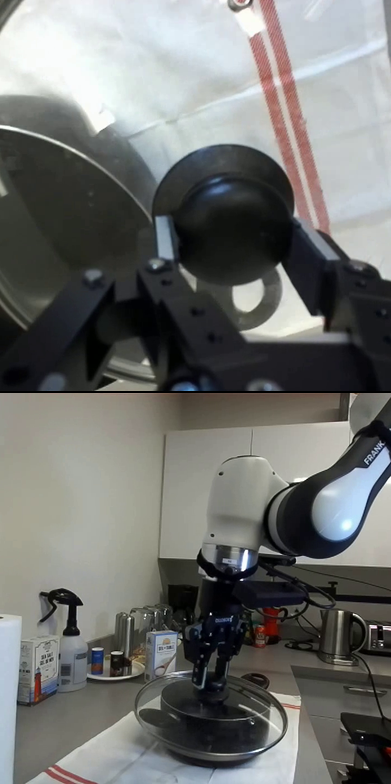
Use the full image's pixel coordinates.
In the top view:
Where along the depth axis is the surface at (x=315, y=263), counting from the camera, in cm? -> 14.2 centimeters
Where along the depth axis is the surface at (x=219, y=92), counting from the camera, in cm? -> 33.8 centimeters
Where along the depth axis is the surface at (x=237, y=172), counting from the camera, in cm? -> 16.3 centimeters
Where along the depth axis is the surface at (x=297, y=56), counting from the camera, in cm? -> 33.2 centimeters
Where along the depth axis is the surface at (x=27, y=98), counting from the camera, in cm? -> 31.8 centimeters
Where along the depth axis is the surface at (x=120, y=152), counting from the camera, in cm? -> 34.5 centimeters
